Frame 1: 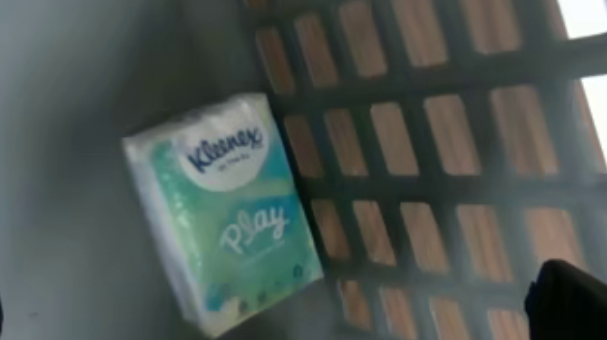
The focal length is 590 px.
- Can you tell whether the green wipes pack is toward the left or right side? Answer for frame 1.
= left
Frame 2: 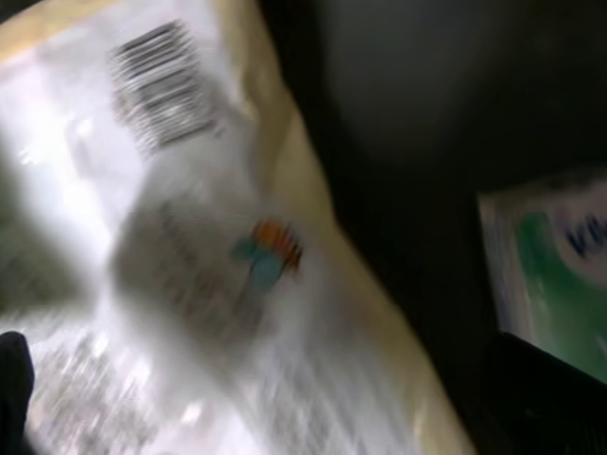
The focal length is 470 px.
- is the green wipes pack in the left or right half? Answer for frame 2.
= right
